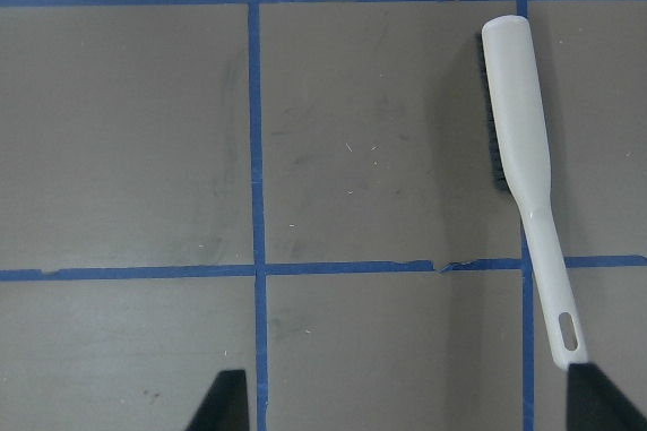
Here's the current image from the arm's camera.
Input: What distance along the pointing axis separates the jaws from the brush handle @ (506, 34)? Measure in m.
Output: roughly 0.267 m
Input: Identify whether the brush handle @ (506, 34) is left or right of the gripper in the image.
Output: right
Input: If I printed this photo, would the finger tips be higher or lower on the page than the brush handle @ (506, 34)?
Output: lower
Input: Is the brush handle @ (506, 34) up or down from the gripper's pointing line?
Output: up
